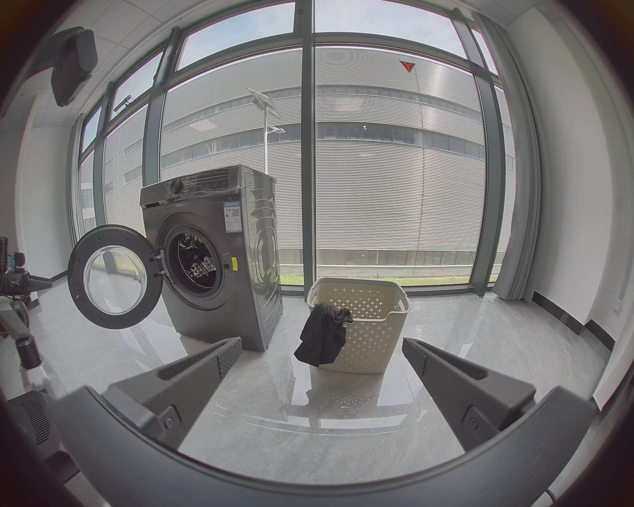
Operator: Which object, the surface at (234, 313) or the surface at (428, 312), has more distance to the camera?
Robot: the surface at (428, 312)
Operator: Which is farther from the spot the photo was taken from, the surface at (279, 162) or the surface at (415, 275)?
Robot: the surface at (415, 275)
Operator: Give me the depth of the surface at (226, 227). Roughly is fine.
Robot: around 58 centimeters
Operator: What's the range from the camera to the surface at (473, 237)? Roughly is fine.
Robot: around 114 centimeters
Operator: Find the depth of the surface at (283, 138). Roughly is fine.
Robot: around 105 centimeters
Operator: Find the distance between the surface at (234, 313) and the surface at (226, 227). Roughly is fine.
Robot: around 38 centimeters
